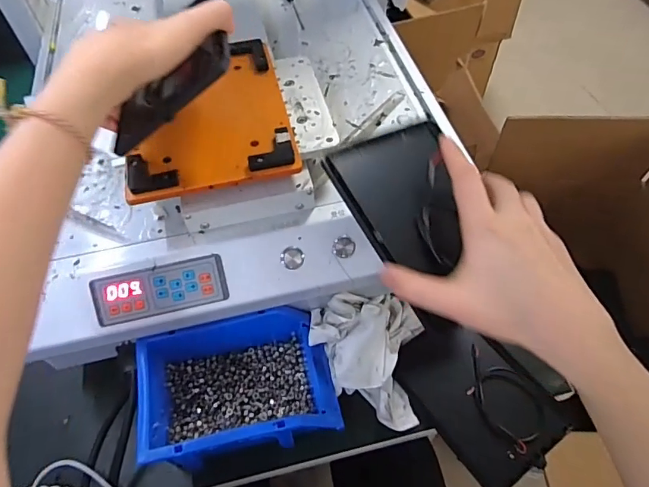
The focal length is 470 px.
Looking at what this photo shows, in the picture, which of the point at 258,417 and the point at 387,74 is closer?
the point at 258,417

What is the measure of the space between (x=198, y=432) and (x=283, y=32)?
1.647ft

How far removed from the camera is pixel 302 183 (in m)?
0.43

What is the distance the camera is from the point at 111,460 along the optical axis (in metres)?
0.45

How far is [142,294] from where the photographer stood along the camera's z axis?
41.9 cm

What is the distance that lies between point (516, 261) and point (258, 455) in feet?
1.10

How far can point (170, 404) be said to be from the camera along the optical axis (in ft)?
1.56

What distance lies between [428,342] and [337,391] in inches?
4.75

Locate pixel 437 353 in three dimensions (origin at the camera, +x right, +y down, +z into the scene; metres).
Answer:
(0.124, 0.122, 0.516)

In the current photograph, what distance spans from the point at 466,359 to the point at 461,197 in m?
0.25

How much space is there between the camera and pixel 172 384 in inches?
19.23

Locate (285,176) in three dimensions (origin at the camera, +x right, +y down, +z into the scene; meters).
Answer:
(-0.035, -0.060, 0.419)

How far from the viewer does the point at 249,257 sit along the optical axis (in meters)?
0.43

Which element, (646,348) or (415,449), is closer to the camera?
(415,449)

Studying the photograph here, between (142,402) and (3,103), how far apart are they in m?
0.28

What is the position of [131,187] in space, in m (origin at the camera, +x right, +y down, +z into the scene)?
(-0.164, -0.048, 0.397)

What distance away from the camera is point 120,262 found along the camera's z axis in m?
0.42

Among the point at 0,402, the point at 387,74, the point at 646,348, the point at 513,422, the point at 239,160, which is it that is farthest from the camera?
the point at 646,348

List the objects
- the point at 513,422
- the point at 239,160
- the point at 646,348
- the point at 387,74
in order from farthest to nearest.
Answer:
the point at 646,348
the point at 387,74
the point at 513,422
the point at 239,160

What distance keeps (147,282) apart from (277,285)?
0.12m

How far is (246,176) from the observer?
409 mm

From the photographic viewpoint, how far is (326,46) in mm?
602

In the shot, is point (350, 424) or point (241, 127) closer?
point (241, 127)
